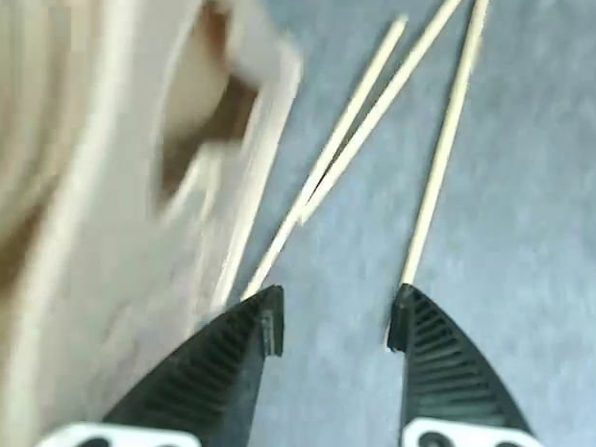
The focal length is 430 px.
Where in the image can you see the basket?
(91, 240)

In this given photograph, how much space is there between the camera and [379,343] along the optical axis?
0.233 meters

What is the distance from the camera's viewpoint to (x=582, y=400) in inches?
9.39

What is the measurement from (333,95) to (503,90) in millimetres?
83

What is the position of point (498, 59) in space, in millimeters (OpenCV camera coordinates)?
(97, -80, 207)

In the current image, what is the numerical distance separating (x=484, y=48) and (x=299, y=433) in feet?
0.732

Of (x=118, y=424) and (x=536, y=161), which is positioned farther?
(x=536, y=161)

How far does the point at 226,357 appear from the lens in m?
0.100

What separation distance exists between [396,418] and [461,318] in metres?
0.067

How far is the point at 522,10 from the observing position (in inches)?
8.01

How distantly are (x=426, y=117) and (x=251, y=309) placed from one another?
0.142 meters

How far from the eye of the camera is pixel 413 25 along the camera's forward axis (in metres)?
0.205

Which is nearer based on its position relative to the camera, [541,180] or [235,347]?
[235,347]

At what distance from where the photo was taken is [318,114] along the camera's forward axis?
0.212 metres

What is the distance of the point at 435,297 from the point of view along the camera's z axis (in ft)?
0.747

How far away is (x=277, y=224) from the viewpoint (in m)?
0.221

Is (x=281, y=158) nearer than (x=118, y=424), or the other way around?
(x=118, y=424)

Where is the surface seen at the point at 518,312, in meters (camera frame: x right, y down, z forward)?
(0.118, 0.048, 0.229)
